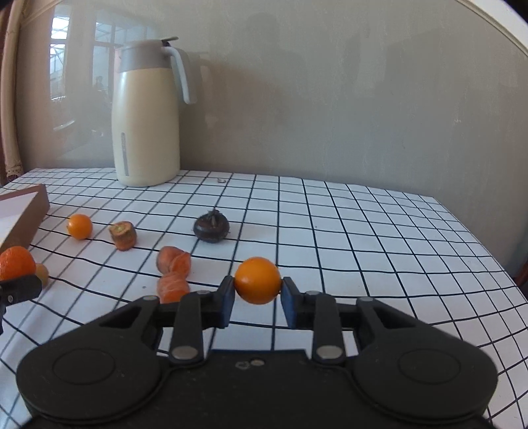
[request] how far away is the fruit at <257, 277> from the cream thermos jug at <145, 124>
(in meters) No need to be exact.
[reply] about 0.36 m
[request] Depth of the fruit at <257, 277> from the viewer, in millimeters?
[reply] about 138 mm
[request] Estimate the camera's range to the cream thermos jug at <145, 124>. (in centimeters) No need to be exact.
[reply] about 37 cm
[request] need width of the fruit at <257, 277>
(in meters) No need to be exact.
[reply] about 0.03 m
